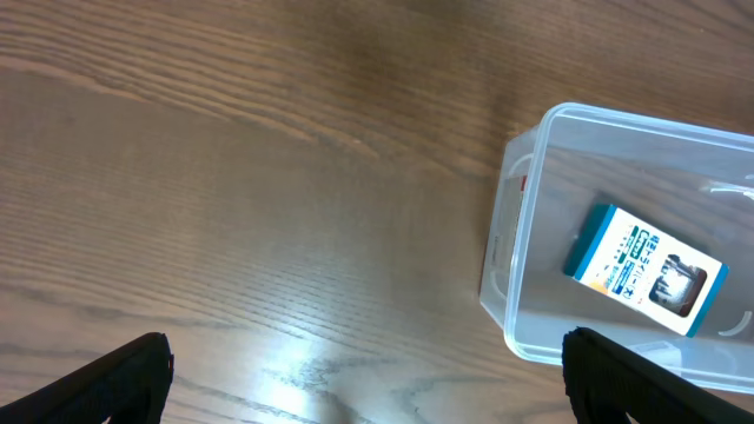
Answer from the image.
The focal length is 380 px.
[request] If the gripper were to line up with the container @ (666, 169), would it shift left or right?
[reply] From what I can see, right.
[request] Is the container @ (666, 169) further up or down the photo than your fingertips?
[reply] In the photo, the container @ (666, 169) appears further up.
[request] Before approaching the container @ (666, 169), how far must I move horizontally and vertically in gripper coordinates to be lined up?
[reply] Move 0.29 m to the right and 0.06 m down.
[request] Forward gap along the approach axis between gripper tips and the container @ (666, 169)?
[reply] About 0.29 m, forward only.
